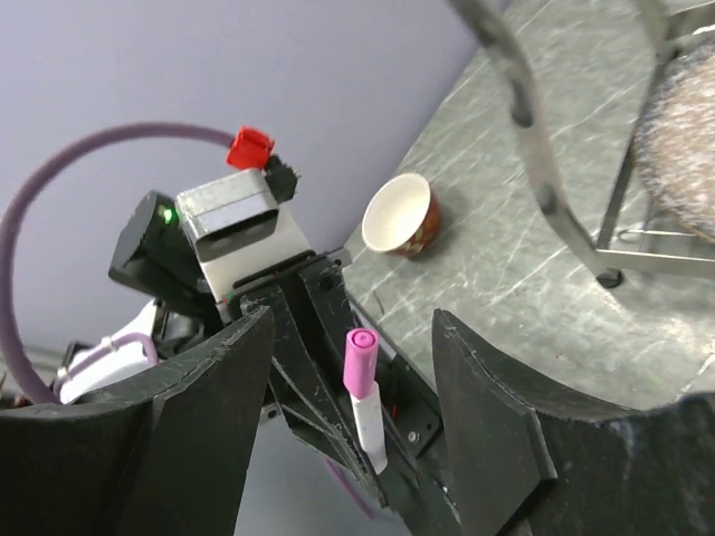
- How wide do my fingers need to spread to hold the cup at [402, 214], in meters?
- 0.115 m.
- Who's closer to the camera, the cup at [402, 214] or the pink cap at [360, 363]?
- The pink cap.
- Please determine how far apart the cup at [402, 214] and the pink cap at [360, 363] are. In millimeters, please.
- 475 mm.
